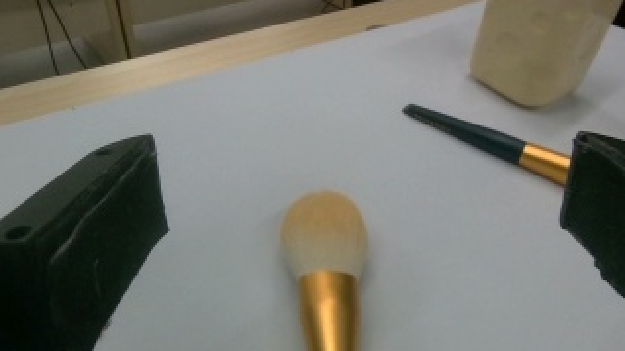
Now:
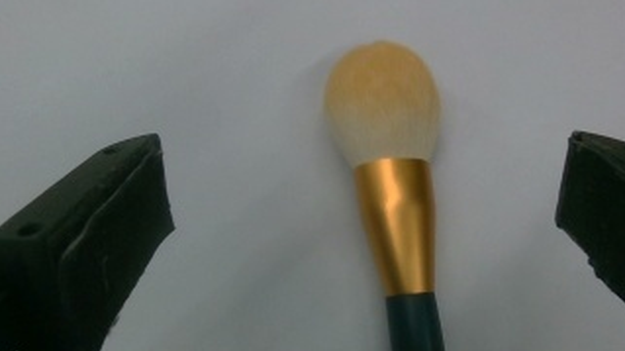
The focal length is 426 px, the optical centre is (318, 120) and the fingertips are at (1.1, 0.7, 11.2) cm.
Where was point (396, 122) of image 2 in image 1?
[331, 243]
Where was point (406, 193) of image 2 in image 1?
[336, 297]
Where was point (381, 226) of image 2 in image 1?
[314, 322]
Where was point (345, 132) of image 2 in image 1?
[292, 250]
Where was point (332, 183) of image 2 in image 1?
[280, 296]
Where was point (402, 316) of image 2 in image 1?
out of view
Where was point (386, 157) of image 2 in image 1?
[323, 270]
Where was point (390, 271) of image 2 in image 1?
out of view
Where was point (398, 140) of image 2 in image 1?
[332, 257]
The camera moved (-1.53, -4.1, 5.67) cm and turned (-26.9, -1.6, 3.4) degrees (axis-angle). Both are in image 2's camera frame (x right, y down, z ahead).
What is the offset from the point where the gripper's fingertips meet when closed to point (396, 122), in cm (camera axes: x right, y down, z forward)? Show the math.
Same point in image 1: (331, 243)
Lens distortion: small
Without the rotation = (331, 243) rotated by (26.9, 1.6, -3.4) degrees = (344, 38)
Disparity in y = 38 - 122 = -84 px
Pixels from centre = 38 - 120 = -82 px
Depth = (focal length · move down - pixels from centre · move ahead) / disparity = (426 · (-4.1) - (-82) · 5.67) / (-84) = (-1746.6 - (-464.94)) / (-84) = -1281.66 / (-84) = 15.3 cm
Right of the camera = (x - centre x) · depth / focal length = (396 - 318) · 15.3 / 426 = 2.8 cm
Down from the camera = (y - centre y) · depth / focal length = (122 - 120) · 15.3 / 426 = 0.1 cm
From the fingertips = (right, down, depth) - fingertips = (2.8, 0.1, 15.3) - (1.1, 0.7, 11.2) = (1.7, -0.6, 4.1) cm
Would closing now pinch that exact spot? no
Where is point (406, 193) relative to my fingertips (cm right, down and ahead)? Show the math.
Same point in image 1: (336, 297)
Lens distortion: small
Without the rotation = (336, 297) rotated by (26.9, 1.6, -3.4) degrees = (350, 86)
Disparity in y = 86 - 193 = -107 px
Pixels from centre = 86 - 120 = -34 px
Depth = (focal length · move down - pixels from centre · move ahead) / disparity = (426 · (-4.1) - (-34) · 5.67) / (-107) = (-1746.6 - (-192.78)) / (-107) = -1553.82 / (-107) = 14.5 cm
Right of the camera = (x - centre x) · depth / focal length = (406 - 318) · 14.5 / 426 = 3.0 cm
Down from the camera = (y - centre y) · depth / focal length = (193 - 120) · 14.5 / 426 = 2.5 cm
From the fingertips = (right, down, depth) - fingertips = (3.0, 2.5, 14.5) - (1.1, 0.7, 11.2) = (1.9, 1.8, 3.3) cm
Would closing now pinch that exact spot? no
